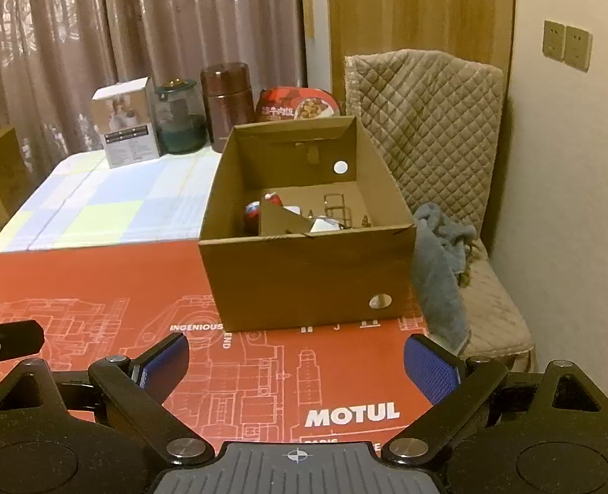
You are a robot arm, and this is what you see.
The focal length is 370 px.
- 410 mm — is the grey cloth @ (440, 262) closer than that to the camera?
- no
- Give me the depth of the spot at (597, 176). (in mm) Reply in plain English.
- The camera is 604 mm from the spot at (597, 176).
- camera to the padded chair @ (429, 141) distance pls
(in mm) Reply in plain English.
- Around 896 mm.
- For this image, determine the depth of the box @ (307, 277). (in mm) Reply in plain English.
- About 381 mm.
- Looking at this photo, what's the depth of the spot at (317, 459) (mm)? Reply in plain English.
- The depth is 55 mm.
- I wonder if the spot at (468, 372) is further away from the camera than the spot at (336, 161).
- no
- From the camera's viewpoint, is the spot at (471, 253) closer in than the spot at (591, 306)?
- no
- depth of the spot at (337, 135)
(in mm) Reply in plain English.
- Close to 628 mm.
